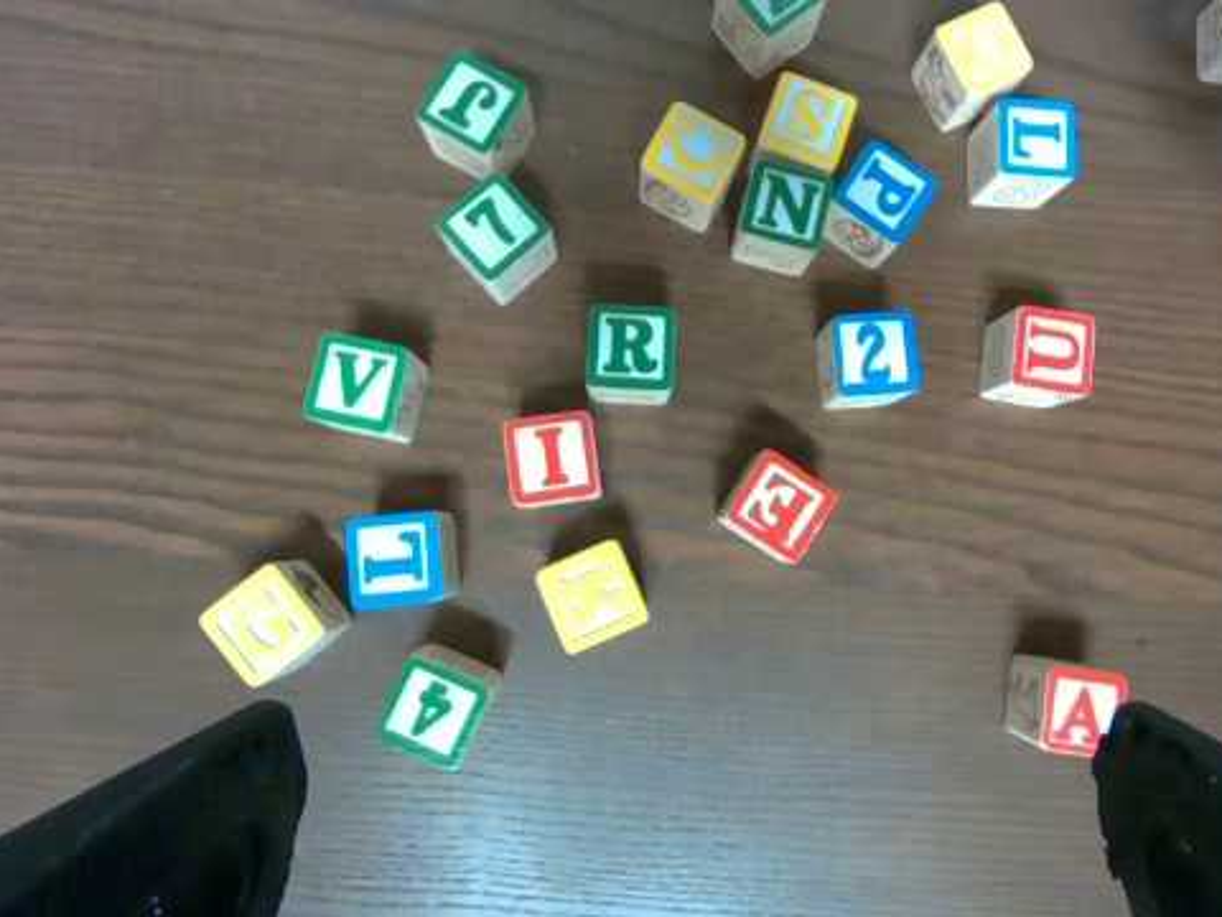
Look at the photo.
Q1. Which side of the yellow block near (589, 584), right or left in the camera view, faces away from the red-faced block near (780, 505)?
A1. left

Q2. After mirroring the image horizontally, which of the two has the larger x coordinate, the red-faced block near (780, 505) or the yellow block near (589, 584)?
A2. the yellow block

